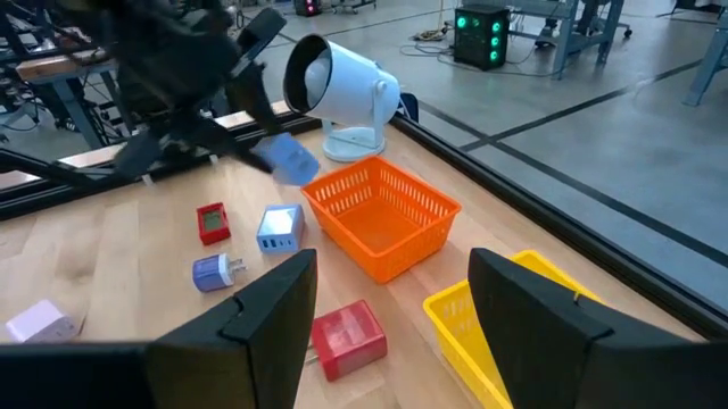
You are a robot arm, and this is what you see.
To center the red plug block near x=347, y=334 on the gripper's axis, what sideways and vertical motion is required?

left by 2.3 cm, down by 15.2 cm

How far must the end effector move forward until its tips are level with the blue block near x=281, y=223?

29.6 cm

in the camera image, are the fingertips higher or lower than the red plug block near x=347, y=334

higher

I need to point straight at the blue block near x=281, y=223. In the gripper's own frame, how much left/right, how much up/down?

left by 10.5 cm, down by 11.7 cm

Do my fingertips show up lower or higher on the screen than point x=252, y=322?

higher

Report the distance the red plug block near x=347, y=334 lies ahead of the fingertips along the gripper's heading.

14.9 cm

